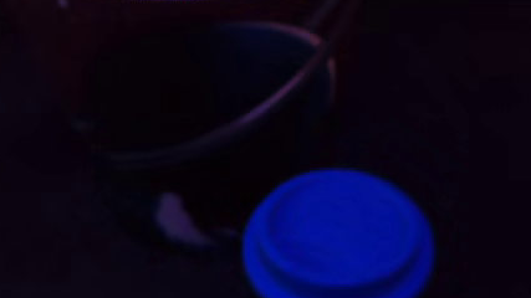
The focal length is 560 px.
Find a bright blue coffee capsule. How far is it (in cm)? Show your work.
Pixel: (338, 247)
Edges: (243, 262), (432, 238)
Size in pixels = √((432 − 243)² + (262 − 238)²) = 191 px
Physical size ≈ 3.6 cm
Depth = focal length × physical size ÷ size in pixels = 560 × 3.6 ÷ 191 = 10.6 cm
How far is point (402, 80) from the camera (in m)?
0.20
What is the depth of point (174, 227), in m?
0.14
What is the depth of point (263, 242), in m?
0.10
